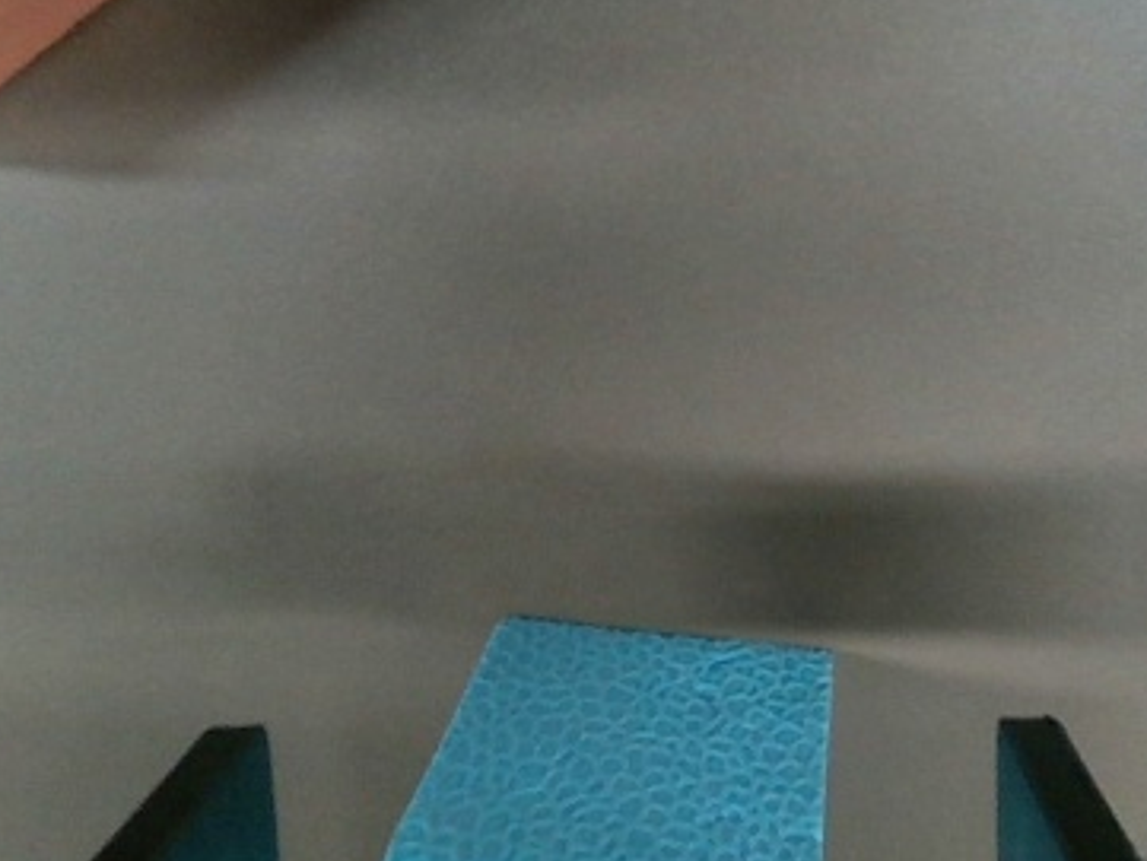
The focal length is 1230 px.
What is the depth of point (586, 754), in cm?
18.8
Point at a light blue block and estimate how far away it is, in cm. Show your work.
Pixel: (617, 811)
Edges: (397, 828), (825, 850)
Apparent size = √((825 − 397)² + (850 − 828)²) = 429 px
Actual size ≈ 6.0 cm
Distance = focal length × actual size / apparent size = 1230 × 6.0 / 429 = 17.2 cm
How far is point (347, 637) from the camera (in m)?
0.223
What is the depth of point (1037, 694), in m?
0.208
